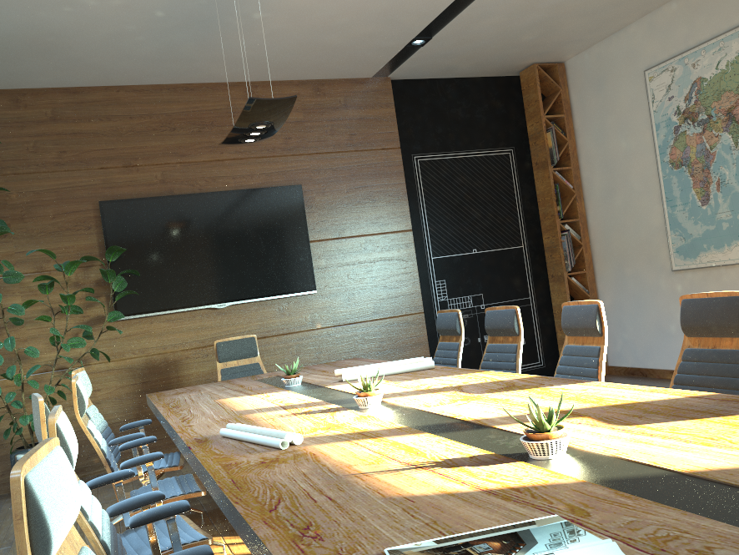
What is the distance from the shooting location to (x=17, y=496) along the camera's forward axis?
1322 mm

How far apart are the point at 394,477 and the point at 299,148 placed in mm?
6166

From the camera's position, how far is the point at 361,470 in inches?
90.2

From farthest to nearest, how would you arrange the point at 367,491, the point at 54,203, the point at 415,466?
the point at 54,203
the point at 415,466
the point at 367,491

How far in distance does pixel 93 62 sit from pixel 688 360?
18.2 ft

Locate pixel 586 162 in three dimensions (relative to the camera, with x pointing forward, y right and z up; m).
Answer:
(8.61, 2.53, 1.34)

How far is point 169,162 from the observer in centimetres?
746

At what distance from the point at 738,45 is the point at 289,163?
4.38 m

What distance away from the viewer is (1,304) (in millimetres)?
6003

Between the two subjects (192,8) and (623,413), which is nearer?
(623,413)

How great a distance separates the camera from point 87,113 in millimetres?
7220

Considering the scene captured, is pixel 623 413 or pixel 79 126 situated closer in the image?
pixel 623 413

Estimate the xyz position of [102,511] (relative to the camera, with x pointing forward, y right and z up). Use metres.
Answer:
(2.46, -0.90, -0.78)

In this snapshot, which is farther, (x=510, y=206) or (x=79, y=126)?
(x=510, y=206)

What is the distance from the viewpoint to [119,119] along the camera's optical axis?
288 inches

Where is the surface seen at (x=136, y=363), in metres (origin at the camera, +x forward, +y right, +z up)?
(7.21, -2.28, -0.84)

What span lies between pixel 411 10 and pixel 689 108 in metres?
2.84

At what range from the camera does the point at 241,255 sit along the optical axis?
24.8ft

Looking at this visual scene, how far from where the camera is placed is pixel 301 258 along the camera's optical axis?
307 inches

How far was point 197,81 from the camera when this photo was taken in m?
7.56

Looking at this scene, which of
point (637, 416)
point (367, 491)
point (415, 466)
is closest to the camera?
point (367, 491)

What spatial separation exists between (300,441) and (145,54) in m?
4.88

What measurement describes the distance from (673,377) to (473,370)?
3.85ft
